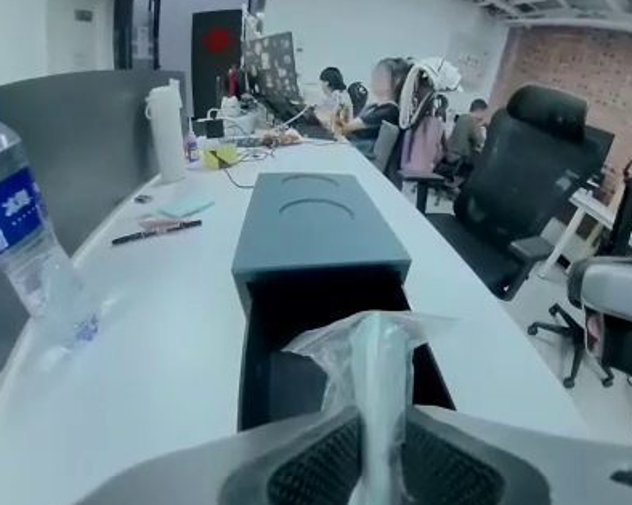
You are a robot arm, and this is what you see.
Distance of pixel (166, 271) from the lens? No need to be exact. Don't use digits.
Two hundred ninety-five millimetres
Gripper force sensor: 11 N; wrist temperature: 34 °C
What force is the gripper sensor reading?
11 N
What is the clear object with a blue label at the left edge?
A plastic bottle.
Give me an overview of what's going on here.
A gripper is holding something in clear plastic wrapping over a long white desk in an office. Various small items are scattered along the desk. People are sitting at workstations in the background.
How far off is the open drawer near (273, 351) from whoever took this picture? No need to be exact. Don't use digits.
Two hundred six millimetres
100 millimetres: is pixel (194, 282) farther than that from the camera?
Yes
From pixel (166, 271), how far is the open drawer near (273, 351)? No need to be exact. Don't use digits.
One hundred eighty-five millimetres
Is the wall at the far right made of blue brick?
No, the brick is reddish-brown.
